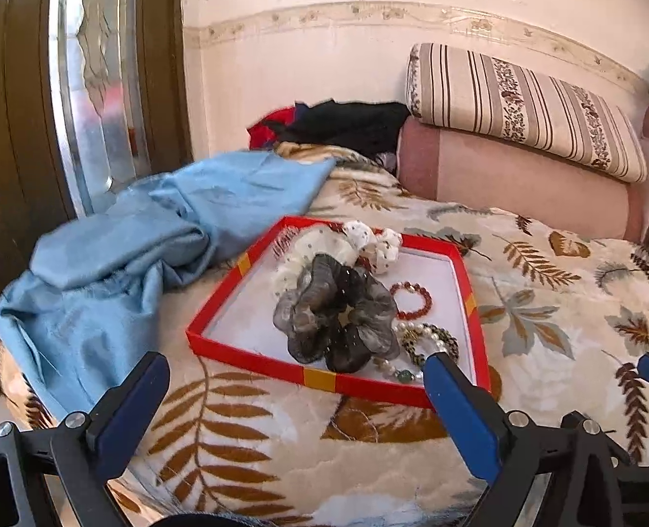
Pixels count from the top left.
<question>Compare the depth of the white dotted scrunchie @ <374, 243> and the red tray @ <246, 366>. Which is farther?</question>
<answer>white dotted scrunchie</answer>
<question>What's the range from the camera to the spot at <272, 375> (m)? Number only.</question>
<answer>0.238</answer>
<question>Give me the range from the camera to the spot at <530, 377>. Measure in m. Number only.</question>
<answer>0.241</answer>
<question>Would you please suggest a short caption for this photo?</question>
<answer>Hair accessories and bracelets on a bed</answer>
<question>I'd like the distance from the camera to the blue cloth @ <128, 253>. Measure in m. Number only.</question>
<answer>0.287</answer>
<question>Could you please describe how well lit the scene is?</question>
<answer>Bright and evenly lit</answer>
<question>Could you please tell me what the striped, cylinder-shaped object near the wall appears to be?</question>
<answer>It appears to be a bolster cushion.</answer>
